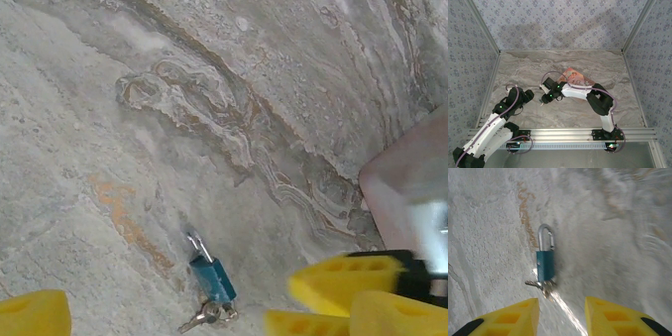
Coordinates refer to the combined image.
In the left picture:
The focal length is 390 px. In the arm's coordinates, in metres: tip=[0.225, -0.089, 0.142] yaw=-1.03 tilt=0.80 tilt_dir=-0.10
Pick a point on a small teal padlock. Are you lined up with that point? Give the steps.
Small teal padlock: pixel (213, 277)
Going straight down, the gripper lands at: (80, 268)
Error right in the image ≈ 0.074 m
Error up in the image ≈ -0.008 m
Image right, in the arm's axes = (cos(yaw), sin(yaw)) = (cos(-1.03), sin(-1.03)) = (0.515, -0.857)
Image up, in the arm's axes = (-sin(yaw), cos(yaw)) = (0.857, 0.515)
Move = error right · image right + error up · image up = 0.074 · (0.515, -0.857) + (-0.008) · (0.857, 0.515) = (0.031, -0.068) m
New position = tip + move = (0.225, -0.089) + (0.031, -0.068) = (0.256, -0.157) m
Distance to move = √(0.031² + (-0.068)²) = 0.075 m
Lined up (within 0.02 m)? 0.075 ≥ 0.02, so no
